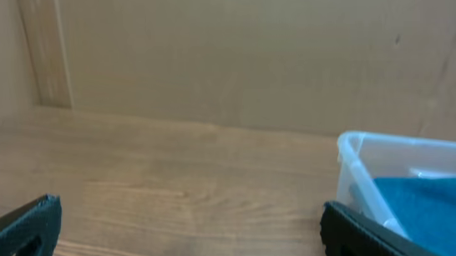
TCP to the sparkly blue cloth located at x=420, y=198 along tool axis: 0.133 meters
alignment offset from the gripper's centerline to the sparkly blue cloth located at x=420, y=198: 0.229 meters to the right, 0.119 meters down
